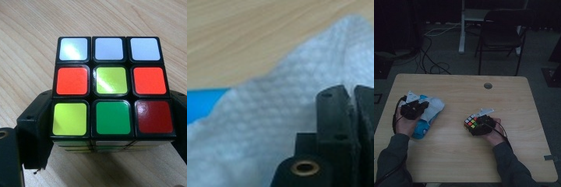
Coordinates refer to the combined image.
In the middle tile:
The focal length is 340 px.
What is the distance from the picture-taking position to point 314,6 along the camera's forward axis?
0.337m

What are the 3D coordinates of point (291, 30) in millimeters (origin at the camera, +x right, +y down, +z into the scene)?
(11, -59, 316)

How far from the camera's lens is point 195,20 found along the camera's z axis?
330mm

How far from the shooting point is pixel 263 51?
11.79 inches

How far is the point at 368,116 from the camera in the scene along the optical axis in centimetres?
8.5

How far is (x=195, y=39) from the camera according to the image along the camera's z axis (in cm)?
31.4

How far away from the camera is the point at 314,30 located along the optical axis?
0.314m

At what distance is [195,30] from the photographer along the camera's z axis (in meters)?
0.323

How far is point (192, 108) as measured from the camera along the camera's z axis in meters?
0.178
